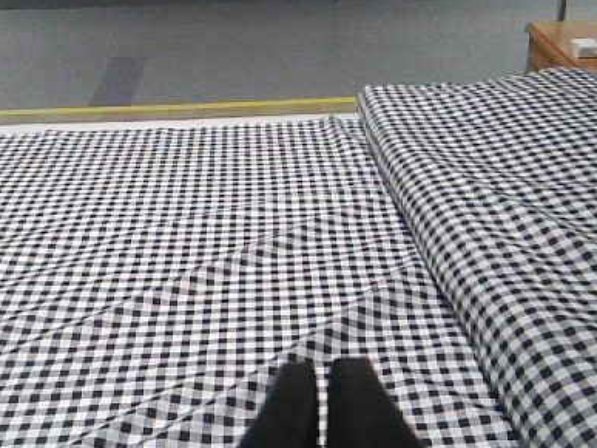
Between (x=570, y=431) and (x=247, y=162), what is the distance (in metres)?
0.805

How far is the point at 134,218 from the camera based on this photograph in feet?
3.782

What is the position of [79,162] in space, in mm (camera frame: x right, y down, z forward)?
(-381, -106, 1346)

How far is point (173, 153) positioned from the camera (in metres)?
1.369

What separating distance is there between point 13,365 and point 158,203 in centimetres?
40.3

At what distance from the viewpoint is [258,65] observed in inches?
144.76

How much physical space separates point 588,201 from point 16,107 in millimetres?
2816

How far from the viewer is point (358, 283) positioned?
965 millimetres

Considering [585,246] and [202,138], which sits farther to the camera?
[202,138]

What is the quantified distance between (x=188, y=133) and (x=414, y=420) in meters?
0.861

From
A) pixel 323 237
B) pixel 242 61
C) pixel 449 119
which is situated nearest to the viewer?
pixel 323 237

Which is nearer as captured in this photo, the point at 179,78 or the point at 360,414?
the point at 360,414

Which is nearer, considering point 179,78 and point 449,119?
point 449,119

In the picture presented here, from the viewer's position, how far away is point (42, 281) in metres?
1.003

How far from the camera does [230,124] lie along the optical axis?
58.83 inches

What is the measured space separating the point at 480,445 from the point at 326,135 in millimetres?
814

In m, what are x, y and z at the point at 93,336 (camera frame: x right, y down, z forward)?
(-0.236, 0.129, 0.891)

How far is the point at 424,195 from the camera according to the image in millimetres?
1040

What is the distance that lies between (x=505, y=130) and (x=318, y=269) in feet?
1.367

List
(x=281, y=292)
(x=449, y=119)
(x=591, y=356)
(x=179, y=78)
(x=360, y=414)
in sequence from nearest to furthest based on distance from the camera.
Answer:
(x=360, y=414) < (x=591, y=356) < (x=281, y=292) < (x=449, y=119) < (x=179, y=78)

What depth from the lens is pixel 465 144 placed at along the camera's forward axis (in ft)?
3.852

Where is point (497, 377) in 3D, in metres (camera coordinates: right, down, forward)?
(0.196, 0.151, 0.747)

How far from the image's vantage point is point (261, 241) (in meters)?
1.068
